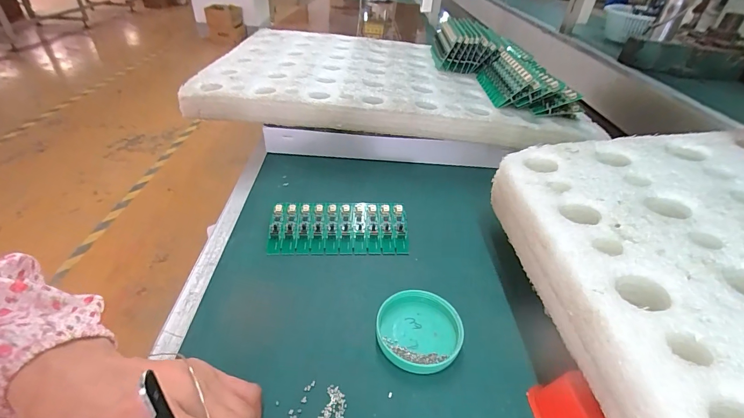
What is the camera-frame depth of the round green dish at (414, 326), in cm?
27.8
